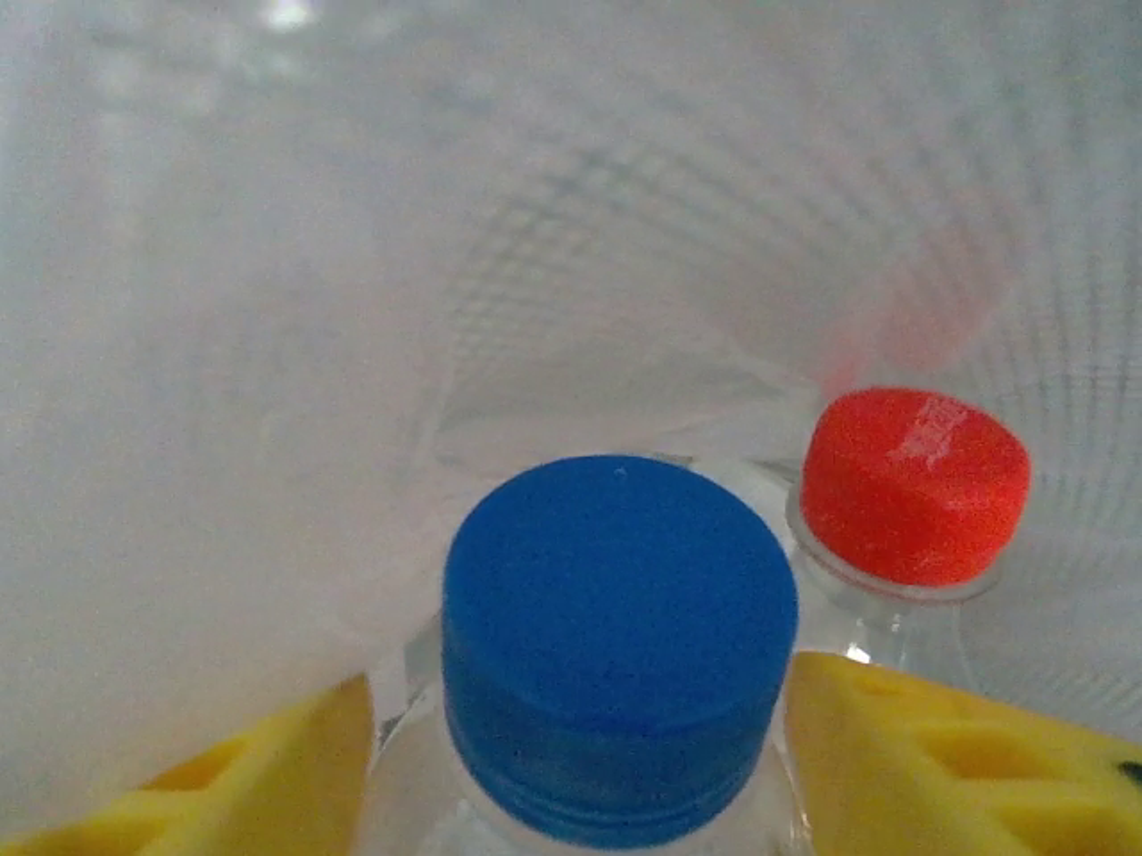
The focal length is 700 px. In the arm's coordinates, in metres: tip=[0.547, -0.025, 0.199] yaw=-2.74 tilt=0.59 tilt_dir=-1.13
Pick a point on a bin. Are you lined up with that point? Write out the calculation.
Bin: at (266, 355)
Where the gripper would land: (581, 692)
Gap right in the picture: about -0.131 m
Gap up in the picture: about 0.095 m
Picture right, in the arm's axes = (cos(yaw), sin(yaw)) = (cos(-2.74), sin(-2.74)) = (-0.920, -0.391)
Picture up, in the arm's axes = (-sin(yaw), cos(yaw)) = (0.391, -0.920)
Move = gap right * picture right + gap up * picture up = -0.131 * (-0.920, -0.391) + 0.095 * (0.391, -0.920) = (0.158, -0.036) m
New position = tip + move = (0.547, -0.025) + (0.158, -0.036) = (0.705, -0.061) m
Distance to move = sqrt(0.158^2 + (-0.036)^2) = 0.162 m
Lined up (within 0.02 m)? 0.162 >= 0.02, so no
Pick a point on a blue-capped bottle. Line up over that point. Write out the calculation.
Blue-capped bottle: at (616, 633)
Where the gripper would land: (581, 692)
Gap right in the picture: about 0.004 m
Gap up in the picture: about 0.011 m
Picture right, in the arm's axes = (cos(yaw), sin(yaw)) = (cos(-2.74), sin(-2.74)) = (-0.920, -0.391)
Picture up, in the arm's axes = (-sin(yaw), cos(yaw)) = (0.391, -0.920)
Move = gap right * picture right + gap up * picture up = 0.004 * (-0.920, -0.391) + 0.011 * (0.391, -0.920) = (0.001, -0.012) m
New position = tip + move = (0.547, -0.025) + (0.001, -0.012) = (0.548, -0.037) m
Distance to move = sqrt(0.001^2 + (-0.012)^2) = 0.012 m
Lined up to begin with (within 0.02 m)? 0.012 < 0.02, so yes
